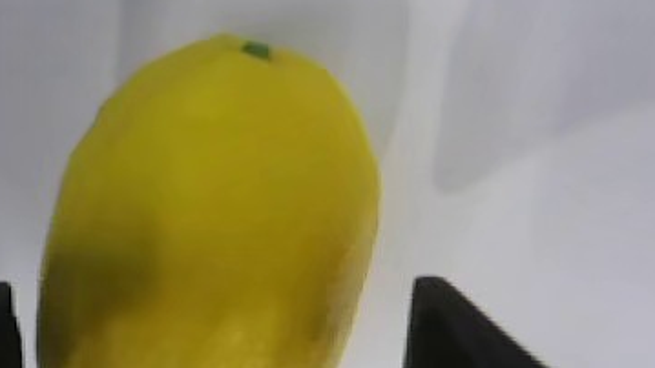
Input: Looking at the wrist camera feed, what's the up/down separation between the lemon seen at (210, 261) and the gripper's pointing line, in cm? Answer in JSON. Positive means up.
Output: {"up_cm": 1.1}
